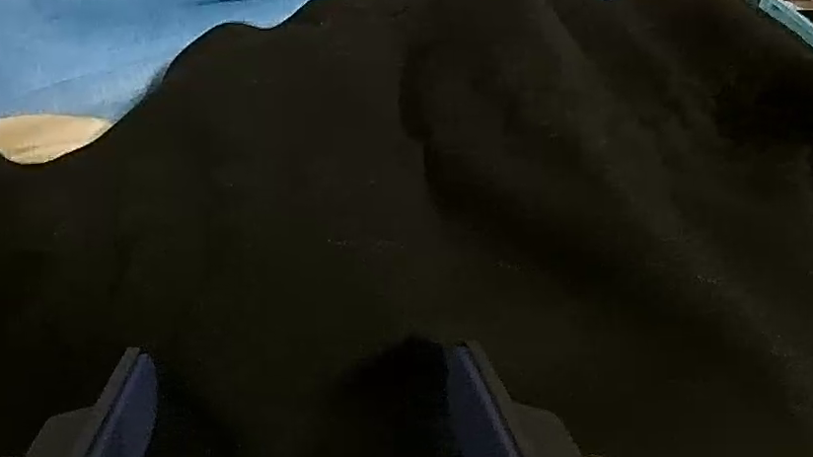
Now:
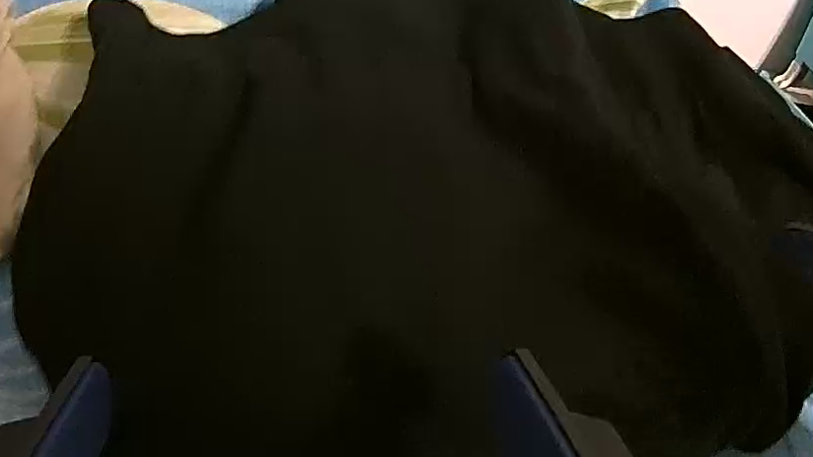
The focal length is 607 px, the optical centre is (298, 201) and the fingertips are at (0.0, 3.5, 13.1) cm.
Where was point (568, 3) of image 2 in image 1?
[539, 6]
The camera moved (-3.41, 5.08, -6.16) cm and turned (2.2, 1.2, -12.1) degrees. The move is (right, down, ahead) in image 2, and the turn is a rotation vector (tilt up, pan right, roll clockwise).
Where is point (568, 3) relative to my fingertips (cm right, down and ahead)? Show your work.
Match in image 1: (539, 6)
Lens distortion: too large to triangulate
Depth by eye ≈ 25.1 cm
Right of the camera ≈ 12.5 cm
Down from the camera ≈ -9.2 cm
From the fingertips = (right, down, depth) - fingertips = (12.5, -9.2, 25.1) - (0.0, 3.5, 13.1) = (12.5, -12.7, 12.0) cm
Would closing now pinch that exact spot? no
